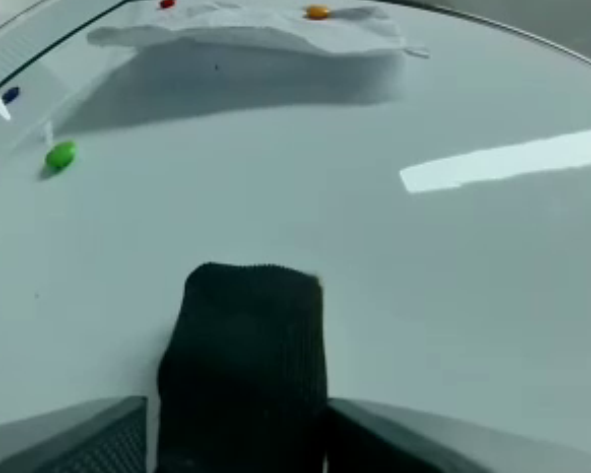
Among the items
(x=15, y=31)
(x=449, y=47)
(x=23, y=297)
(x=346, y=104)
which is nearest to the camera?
(x=23, y=297)

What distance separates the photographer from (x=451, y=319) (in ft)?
0.440

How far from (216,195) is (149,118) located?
0.111m

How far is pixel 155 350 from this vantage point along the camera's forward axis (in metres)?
0.119

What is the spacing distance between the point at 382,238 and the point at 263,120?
0.393ft

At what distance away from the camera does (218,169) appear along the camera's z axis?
7.25 inches

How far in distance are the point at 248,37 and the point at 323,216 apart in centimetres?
15.7

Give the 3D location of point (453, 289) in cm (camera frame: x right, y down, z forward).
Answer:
(7.6, 2.4, 14.3)

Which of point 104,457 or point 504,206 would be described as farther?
point 504,206

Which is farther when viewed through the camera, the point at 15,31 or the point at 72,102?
the point at 15,31

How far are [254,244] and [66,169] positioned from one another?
0.165m

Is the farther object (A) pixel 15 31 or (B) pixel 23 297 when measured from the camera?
(A) pixel 15 31

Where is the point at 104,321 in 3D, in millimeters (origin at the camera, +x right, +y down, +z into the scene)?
(-91, 42, 124)

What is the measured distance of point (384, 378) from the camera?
0.119m

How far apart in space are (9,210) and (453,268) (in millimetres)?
289

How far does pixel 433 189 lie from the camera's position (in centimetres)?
17.7

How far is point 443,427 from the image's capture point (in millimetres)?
77

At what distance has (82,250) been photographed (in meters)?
0.146

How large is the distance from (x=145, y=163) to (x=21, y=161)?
134 millimetres

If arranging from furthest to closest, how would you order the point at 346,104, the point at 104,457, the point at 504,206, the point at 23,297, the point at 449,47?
the point at 449,47 → the point at 346,104 → the point at 504,206 → the point at 23,297 → the point at 104,457

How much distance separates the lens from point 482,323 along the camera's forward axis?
133 mm

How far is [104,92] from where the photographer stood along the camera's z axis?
250 millimetres

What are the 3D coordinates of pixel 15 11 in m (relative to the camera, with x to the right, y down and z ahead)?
(-0.692, -0.623, 0.483)
